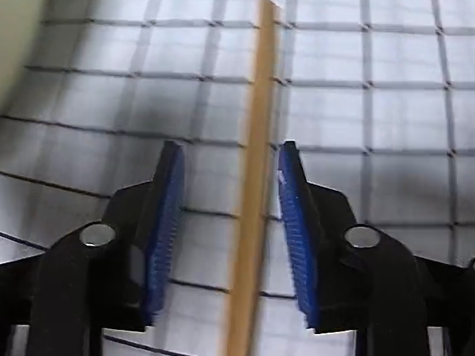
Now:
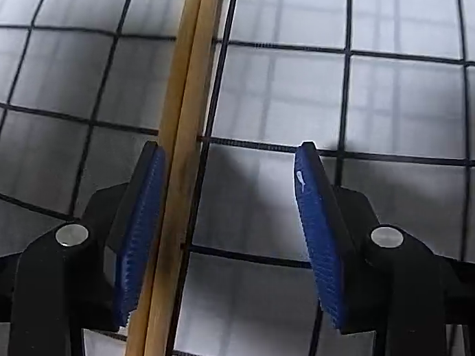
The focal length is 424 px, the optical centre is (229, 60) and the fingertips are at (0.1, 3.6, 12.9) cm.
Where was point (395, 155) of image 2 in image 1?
[400, 223]
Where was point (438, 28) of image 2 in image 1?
[433, 128]
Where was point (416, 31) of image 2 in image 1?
[417, 132]
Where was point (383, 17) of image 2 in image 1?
[393, 123]
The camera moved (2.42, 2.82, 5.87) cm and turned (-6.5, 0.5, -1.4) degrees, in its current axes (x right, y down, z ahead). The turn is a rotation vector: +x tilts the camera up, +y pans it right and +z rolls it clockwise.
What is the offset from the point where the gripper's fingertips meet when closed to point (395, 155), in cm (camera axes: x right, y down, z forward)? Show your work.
In image 1: (400, 223)
Lens distortion: too large to triangulate
Estimated depth: about 13.7 cm
Right of the camera: about 5.8 cm
Down from the camera: about 3.3 cm
From the fingertips = (right, down, depth) - fingertips = (5.8, 3.3, 13.7) - (0.1, 3.6, 12.9) = (5.7, -0.3, 0.8) cm
Between the fingers? no
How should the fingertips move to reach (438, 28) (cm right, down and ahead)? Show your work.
In image 1: (433, 128)
Lens distortion: too large to triangulate
Estimated depth: about 15.4 cm
Right of the camera: about 8.4 cm
Down from the camera: about -1.3 cm
From the fingertips = (right, down, depth) - fingertips = (8.4, -1.3, 15.4) - (0.1, 3.6, 12.9) = (8.3, -4.9, 2.5) cm
Between the fingers? no
